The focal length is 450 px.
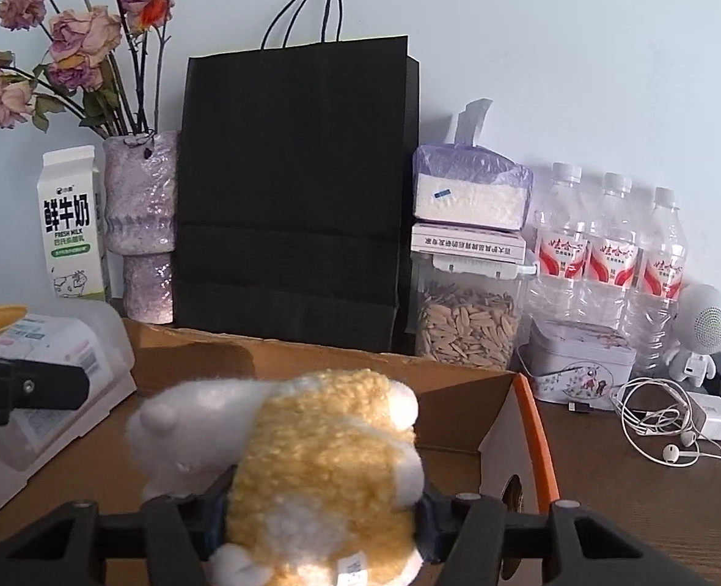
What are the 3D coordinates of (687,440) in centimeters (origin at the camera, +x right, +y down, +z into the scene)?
(30.5, 11.9, 32.2)

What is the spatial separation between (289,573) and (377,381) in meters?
0.07

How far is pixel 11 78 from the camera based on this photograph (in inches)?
14.78

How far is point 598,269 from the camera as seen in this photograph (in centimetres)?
44.4

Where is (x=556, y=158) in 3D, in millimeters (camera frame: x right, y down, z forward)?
(222, -159, 468)

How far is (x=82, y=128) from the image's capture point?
0.60m

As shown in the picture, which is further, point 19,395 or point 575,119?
point 575,119

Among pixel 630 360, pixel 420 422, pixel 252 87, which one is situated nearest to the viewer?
pixel 420 422

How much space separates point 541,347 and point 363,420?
12.86 inches

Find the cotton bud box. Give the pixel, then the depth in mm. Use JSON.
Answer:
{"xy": [97, 336], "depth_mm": 179}

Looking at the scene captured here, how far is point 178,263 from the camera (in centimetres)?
49.6

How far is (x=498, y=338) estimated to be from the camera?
418mm

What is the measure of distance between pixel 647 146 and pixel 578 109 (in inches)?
3.62

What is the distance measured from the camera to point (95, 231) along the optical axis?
1.552 ft

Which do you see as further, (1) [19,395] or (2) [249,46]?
(2) [249,46]

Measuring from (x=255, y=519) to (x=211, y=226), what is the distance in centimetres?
42.6

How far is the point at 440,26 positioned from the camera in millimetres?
460

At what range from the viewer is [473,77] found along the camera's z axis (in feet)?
1.54
